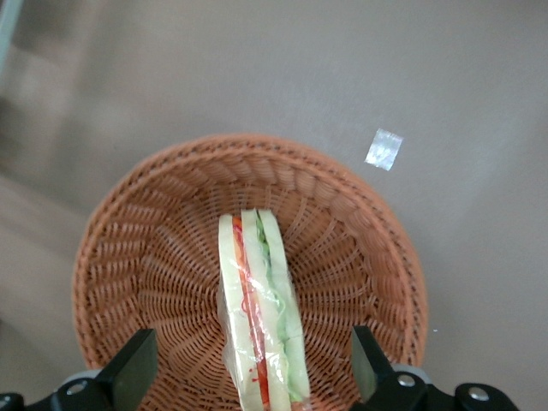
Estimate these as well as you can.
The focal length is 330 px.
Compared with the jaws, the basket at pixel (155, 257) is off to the left.
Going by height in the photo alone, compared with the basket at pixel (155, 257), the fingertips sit lower.
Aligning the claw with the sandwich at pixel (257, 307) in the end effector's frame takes 0.1 centimetres to the left and 2.8 centimetres down.
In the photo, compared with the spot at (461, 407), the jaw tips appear higher.
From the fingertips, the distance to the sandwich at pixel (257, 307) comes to 7.3 centimetres.
